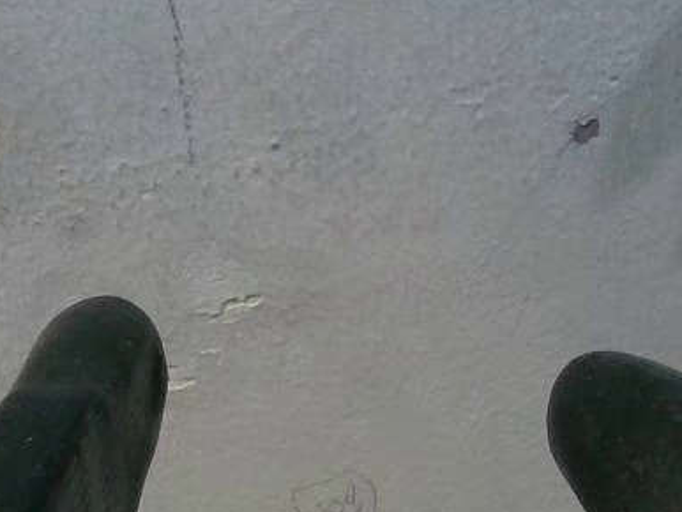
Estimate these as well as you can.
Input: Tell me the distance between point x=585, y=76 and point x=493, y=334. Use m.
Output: 0.081 m
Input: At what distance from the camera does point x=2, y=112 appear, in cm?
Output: 17.4 cm
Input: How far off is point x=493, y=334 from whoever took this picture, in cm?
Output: 22.8 cm
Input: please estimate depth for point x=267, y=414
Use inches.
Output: 9.0 in
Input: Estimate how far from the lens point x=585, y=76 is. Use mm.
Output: 194 mm
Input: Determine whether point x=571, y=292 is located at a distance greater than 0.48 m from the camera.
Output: No
